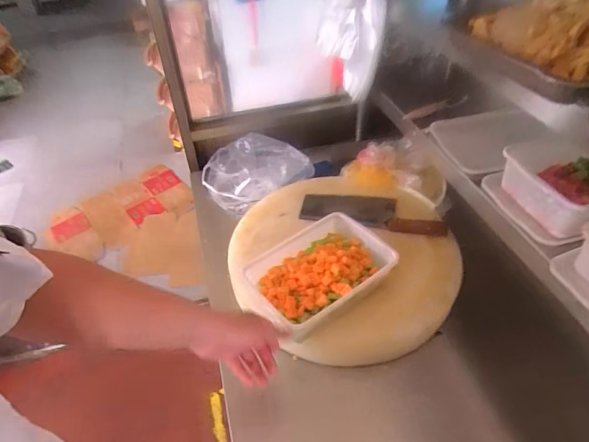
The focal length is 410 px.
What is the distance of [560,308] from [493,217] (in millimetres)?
212

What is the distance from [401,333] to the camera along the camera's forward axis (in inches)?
28.48

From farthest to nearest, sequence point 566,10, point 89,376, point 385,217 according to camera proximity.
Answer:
1. point 89,376
2. point 385,217
3. point 566,10

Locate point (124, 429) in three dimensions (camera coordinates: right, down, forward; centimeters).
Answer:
(-60.5, 74.2, 140.2)

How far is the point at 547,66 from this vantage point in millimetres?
531

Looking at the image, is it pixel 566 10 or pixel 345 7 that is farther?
pixel 345 7

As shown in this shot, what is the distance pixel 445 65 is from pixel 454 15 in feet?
0.44

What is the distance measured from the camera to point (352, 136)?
129.9 centimetres

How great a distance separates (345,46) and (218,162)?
17.55 inches

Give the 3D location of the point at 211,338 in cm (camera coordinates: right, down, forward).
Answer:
(-11.4, 16.2, 55.1)

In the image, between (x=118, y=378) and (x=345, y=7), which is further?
(x=118, y=378)

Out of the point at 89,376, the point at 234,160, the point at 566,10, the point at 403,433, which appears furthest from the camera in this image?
the point at 89,376

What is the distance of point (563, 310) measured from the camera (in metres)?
0.83

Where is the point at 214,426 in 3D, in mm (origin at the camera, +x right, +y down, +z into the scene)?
(-294, 747, 1462)

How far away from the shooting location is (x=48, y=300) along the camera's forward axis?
0.44 m

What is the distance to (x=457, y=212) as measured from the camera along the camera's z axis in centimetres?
98.3

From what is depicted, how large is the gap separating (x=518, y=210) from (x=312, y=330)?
0.41 meters

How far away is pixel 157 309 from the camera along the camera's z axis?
1.663 feet

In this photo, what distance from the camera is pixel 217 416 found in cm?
148.5

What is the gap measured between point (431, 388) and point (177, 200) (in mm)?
1802

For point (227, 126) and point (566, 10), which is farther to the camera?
point (227, 126)

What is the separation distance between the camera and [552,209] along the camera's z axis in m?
0.63

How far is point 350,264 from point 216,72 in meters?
1.87
